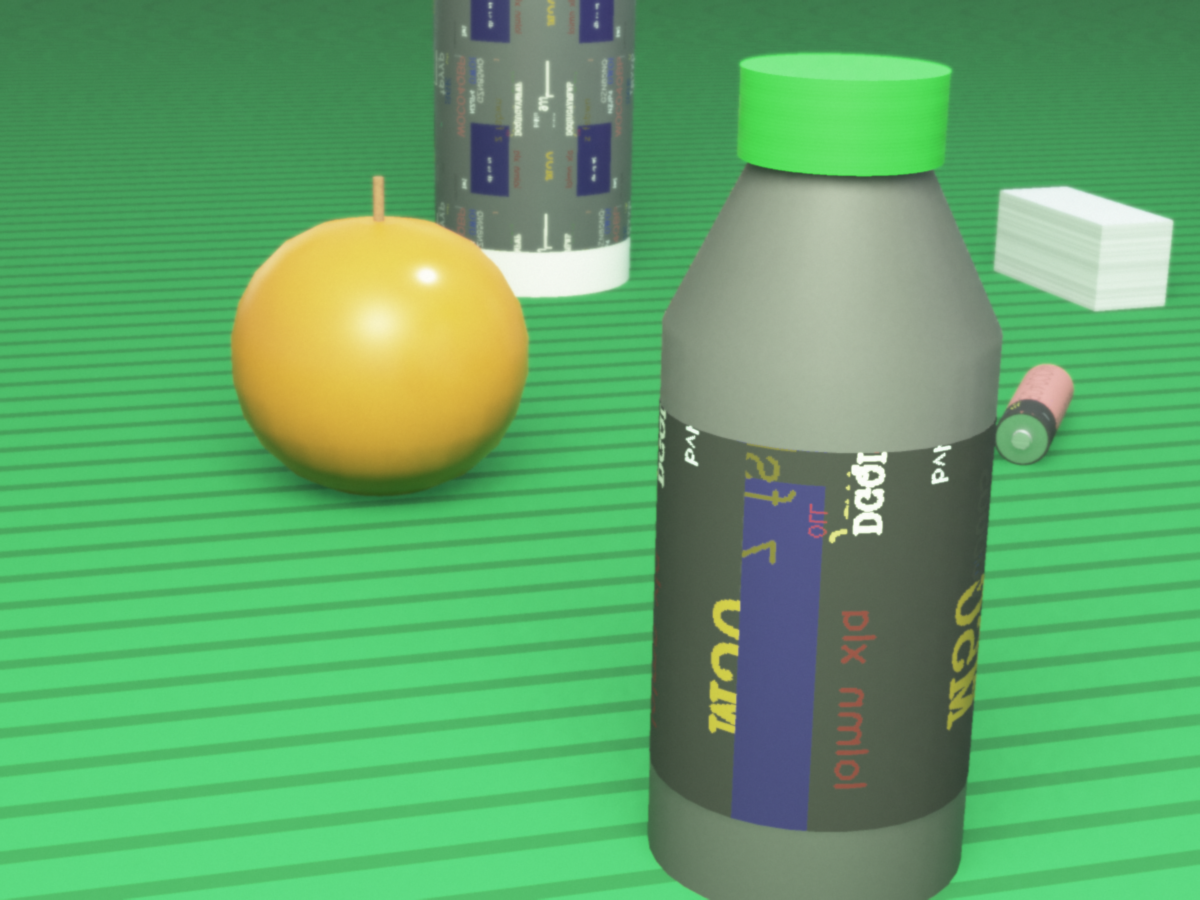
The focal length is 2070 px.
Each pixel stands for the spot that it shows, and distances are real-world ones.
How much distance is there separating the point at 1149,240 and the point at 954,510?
42.0cm

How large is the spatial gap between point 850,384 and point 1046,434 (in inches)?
9.80

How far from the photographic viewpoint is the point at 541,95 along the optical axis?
2.210 ft

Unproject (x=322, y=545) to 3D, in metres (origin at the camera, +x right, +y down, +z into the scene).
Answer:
(-0.062, 0.021, 0.461)

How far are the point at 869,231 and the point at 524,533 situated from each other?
19.8cm

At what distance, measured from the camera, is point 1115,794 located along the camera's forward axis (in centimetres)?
35.2

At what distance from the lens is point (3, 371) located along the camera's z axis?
59.3cm

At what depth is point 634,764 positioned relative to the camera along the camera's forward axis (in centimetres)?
36.0

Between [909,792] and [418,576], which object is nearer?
[909,792]

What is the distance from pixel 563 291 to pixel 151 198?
9.22 inches

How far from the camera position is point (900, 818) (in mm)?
308

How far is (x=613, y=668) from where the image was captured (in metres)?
0.399

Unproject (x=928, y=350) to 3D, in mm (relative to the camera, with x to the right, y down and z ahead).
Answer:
(46, -14, 287)

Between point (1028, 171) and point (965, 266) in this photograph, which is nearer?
point (965, 266)

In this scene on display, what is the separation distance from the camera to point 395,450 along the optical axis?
467 millimetres

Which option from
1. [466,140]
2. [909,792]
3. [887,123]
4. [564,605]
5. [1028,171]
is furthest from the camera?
[1028,171]

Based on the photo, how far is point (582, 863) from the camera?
326mm
